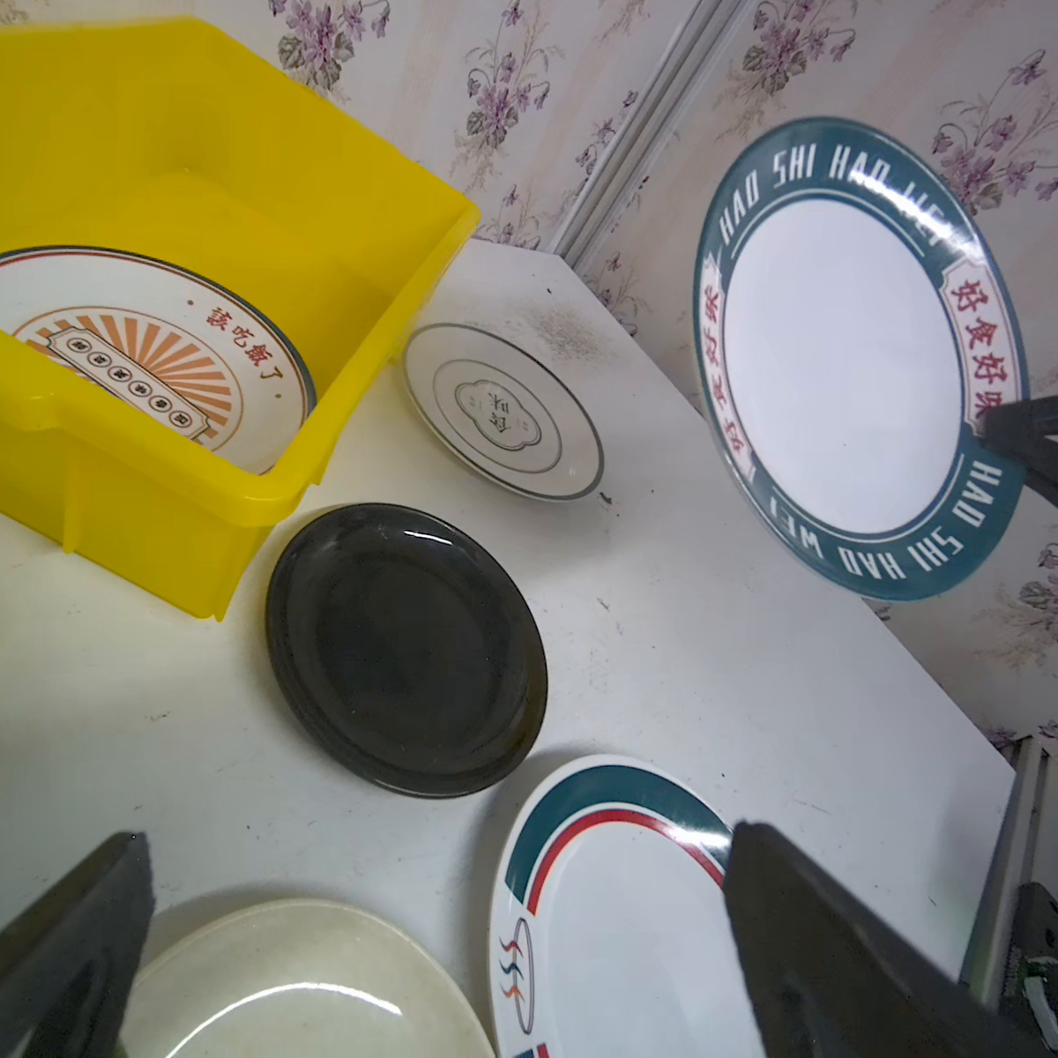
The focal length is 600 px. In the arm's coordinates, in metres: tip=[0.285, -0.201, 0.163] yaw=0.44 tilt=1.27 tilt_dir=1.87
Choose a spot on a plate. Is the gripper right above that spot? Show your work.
Plate: at (858, 332)
Where the gripper would land: (245, 1011)
Gap right in the image ≈ 0.176 m
Gap up in the image ≈ 0.202 m
Image right, in the arm's axes = (cos(yaw), sin(yaw)) = (cos(0.44), sin(0.44)) = (0.905, 0.426)
Image up, in the arm's axes = (-sin(yaw), cos(yaw)) = (-0.426, 0.905)
Move = gap right × image right + gap up × image up = 0.176 × (0.905, 0.426) + 0.202 × (-0.426, 0.905) = (0.073, 0.258) m
Target = tip + move = (0.285, -0.201) + (0.073, 0.258) = (0.358, 0.057) m
Length of the move = √(0.073² + 0.258²) = 0.268 m
Lined up (within 0.02 m)? 0.268 ≥ 0.02, so no
